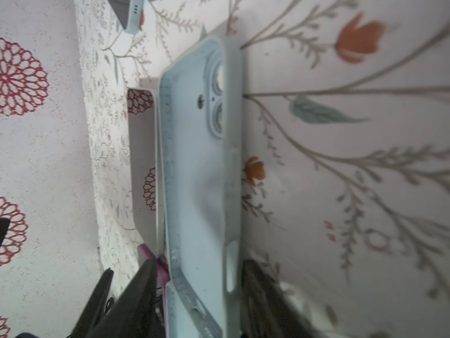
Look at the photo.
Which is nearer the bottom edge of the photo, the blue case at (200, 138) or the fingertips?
The fingertips are closer to the bottom edge than the blue case at (200, 138).
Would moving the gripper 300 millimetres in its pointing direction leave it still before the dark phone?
no
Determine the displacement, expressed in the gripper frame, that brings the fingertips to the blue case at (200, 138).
About 1 millimetre to the right, 45 millimetres up and 51 millimetres forward.
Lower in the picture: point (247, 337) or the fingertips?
In the picture, point (247, 337) appears lower than the fingertips.
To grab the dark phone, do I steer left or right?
Left!
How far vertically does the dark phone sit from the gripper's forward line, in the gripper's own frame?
I'd say 126 millimetres up.
